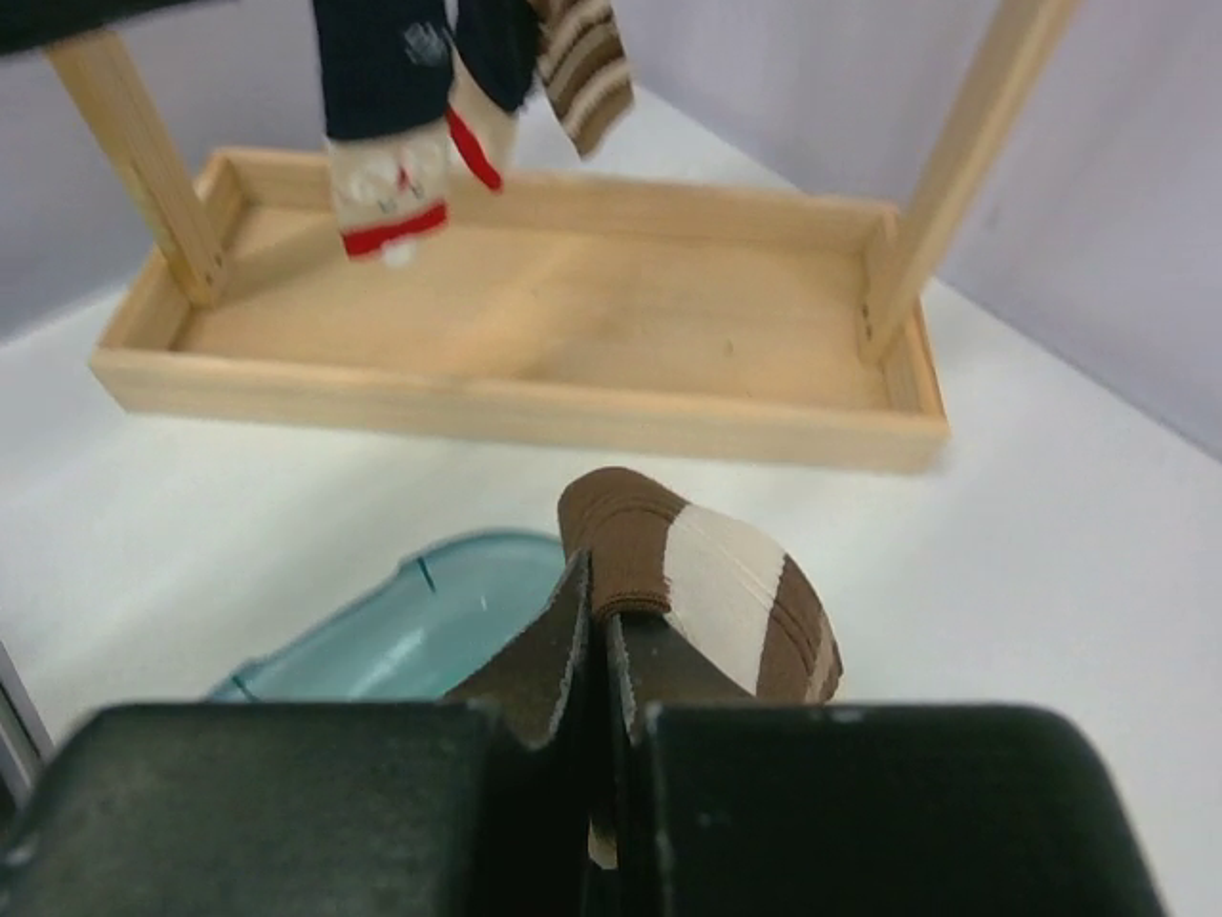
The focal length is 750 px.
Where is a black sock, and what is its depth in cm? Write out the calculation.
Location: (384, 48)
Edges: (322, 72), (449, 58)
Size in the image = √((449 - 322)² + (72 - 58)²) = 128 px
True size ≈ 5.6 cm
Depth = focal length · true size / size in the image = 750 · 5.6 / 128 = 32.8 cm
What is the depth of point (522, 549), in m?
0.39
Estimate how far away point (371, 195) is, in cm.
35.5
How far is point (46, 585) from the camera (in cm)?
45.2
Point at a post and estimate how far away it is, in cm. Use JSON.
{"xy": [96, 67], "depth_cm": 42.4}
